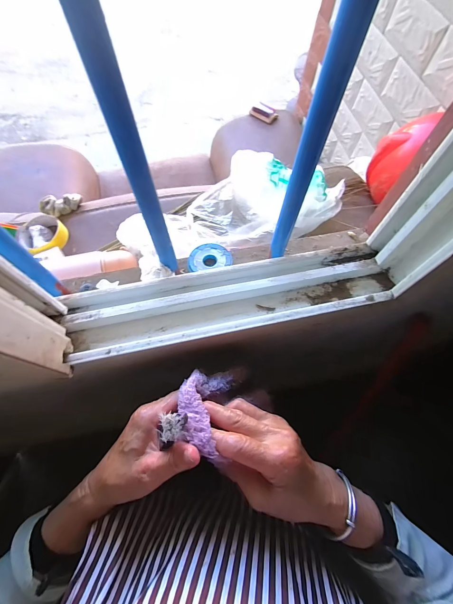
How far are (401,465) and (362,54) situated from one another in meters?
1.19

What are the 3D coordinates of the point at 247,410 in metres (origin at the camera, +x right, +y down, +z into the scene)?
(0.020, 0.106, 0.274)

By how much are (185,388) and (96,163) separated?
248.5cm

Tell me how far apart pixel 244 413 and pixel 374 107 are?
99.6 centimetres

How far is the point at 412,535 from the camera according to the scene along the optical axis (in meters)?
0.29

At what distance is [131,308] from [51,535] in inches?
8.70

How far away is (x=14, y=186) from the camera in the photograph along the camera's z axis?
1134 millimetres

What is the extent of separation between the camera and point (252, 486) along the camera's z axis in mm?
248

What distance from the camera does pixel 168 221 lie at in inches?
20.34

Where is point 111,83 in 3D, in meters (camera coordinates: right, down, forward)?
(-0.074, -0.140, 0.180)

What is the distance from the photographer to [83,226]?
60.4 cm

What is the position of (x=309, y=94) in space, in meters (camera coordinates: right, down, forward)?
(0.350, -0.876, 1.184)

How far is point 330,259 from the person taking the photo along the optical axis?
0.36 meters

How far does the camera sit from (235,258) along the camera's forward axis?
1.276 feet

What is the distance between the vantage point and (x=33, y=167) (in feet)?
3.74

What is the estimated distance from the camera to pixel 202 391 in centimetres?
28.3

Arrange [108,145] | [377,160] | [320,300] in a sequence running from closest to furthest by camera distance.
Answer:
[320,300] < [377,160] < [108,145]

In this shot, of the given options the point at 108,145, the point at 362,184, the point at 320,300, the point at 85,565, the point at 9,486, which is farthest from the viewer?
the point at 108,145

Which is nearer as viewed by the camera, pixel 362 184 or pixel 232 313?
pixel 232 313

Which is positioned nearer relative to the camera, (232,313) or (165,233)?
(165,233)

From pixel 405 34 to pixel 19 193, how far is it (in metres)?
1.38

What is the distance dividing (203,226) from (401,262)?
36.3cm

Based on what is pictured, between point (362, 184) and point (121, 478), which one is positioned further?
point (362, 184)
